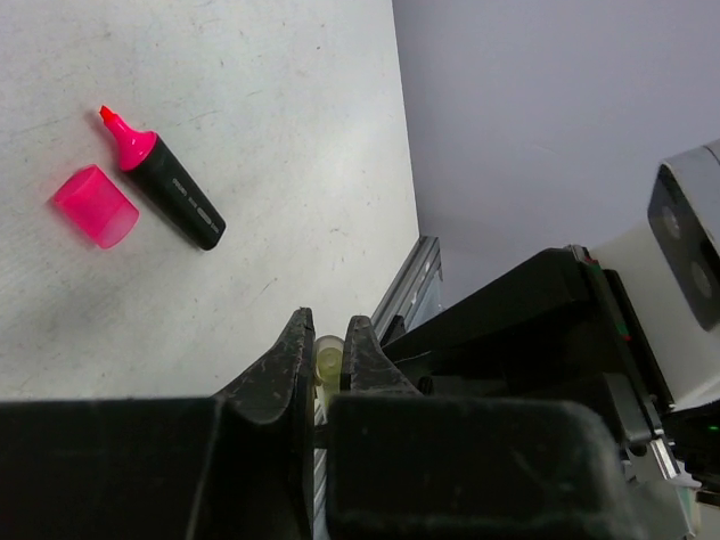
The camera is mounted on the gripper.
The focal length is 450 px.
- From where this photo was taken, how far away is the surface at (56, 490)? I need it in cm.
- 3 centimeters
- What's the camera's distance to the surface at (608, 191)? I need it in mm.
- 609 millimeters
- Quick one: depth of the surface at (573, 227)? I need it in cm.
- 66 centimeters
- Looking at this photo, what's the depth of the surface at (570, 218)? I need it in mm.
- 652 millimeters
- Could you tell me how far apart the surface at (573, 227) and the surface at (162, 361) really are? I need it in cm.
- 60 centimeters
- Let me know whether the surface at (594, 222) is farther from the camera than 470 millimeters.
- Yep
